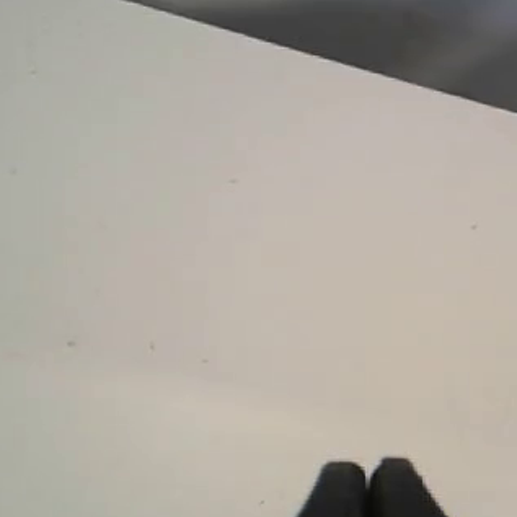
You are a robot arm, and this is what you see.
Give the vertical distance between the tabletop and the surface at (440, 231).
0.0cm
